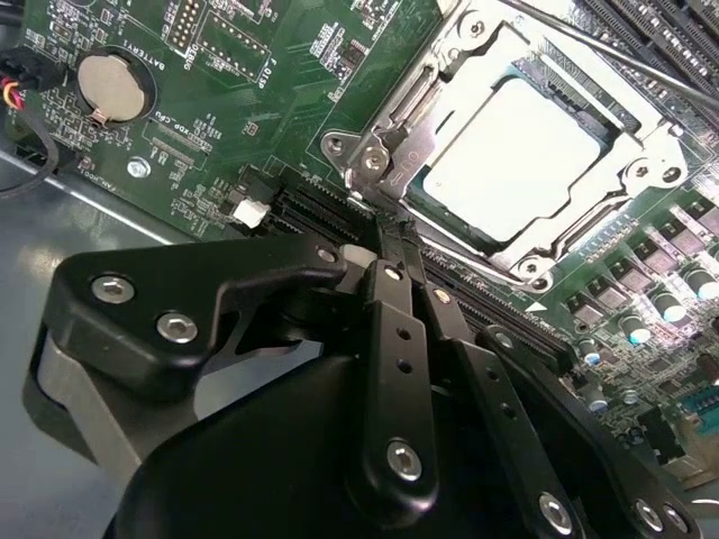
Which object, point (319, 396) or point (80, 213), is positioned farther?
point (80, 213)

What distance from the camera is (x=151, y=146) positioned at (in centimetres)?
15.0

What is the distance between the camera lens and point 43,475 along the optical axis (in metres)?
0.245

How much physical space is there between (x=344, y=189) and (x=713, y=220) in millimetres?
123

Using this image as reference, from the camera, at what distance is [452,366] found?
98 mm

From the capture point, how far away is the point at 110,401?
65mm

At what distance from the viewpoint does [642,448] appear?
0.701ft

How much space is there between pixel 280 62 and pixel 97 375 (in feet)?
0.335

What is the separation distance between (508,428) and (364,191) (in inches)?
3.63

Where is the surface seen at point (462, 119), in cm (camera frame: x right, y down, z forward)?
(3.1, -4.4, 13.1)

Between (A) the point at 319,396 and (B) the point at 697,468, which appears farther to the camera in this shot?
(B) the point at 697,468

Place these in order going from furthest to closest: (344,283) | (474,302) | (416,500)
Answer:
1. (474,302)
2. (344,283)
3. (416,500)

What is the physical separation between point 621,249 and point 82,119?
0.630ft

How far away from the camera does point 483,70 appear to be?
12.3 centimetres

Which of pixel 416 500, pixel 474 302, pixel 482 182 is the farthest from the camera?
pixel 474 302

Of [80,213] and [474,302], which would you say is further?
[474,302]

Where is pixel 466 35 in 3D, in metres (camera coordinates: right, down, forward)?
(0.029, -0.063, 0.119)

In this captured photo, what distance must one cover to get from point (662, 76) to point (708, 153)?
3.2 centimetres

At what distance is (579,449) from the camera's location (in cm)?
9.1

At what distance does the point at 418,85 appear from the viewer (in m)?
0.127

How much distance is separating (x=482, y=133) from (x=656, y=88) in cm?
5.1

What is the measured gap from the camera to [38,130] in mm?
134

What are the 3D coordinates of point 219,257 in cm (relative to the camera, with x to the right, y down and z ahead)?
(-2.8, -0.2, 9.1)
